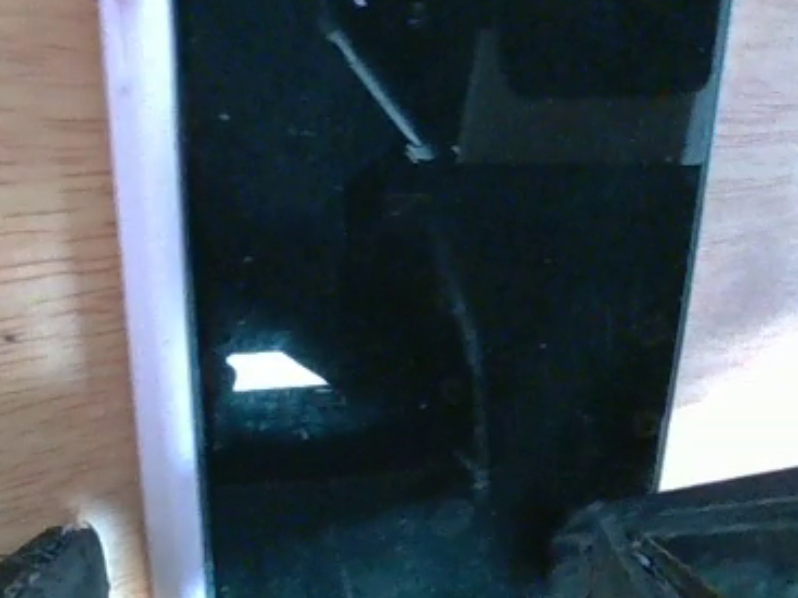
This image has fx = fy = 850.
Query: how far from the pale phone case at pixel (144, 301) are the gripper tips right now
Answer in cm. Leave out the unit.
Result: 3.9
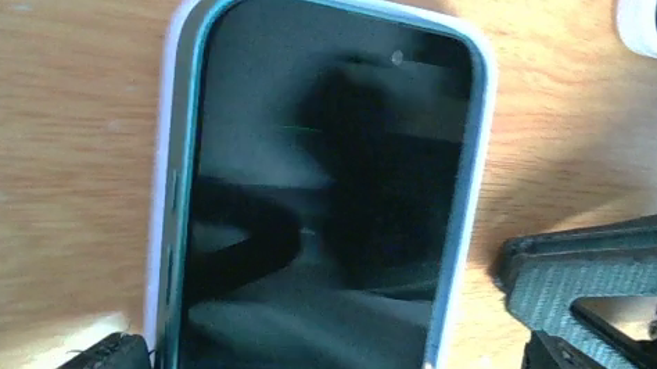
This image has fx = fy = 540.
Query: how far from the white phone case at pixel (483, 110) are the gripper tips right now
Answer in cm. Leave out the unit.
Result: 6.4
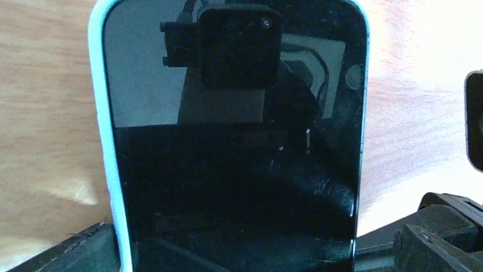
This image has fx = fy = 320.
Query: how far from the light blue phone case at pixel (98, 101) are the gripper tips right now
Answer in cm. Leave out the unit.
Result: 6.0
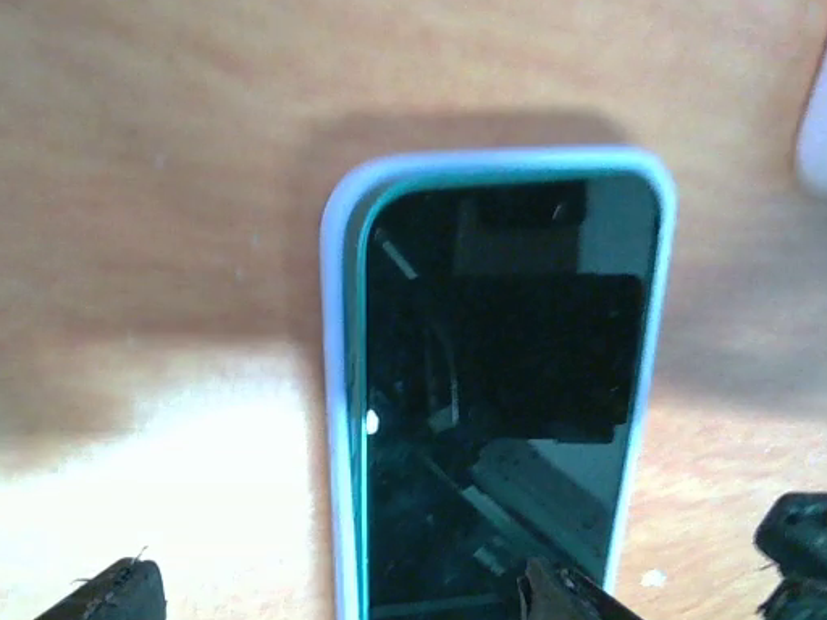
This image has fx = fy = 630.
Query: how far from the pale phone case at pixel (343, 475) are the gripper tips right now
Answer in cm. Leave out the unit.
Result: 3.9
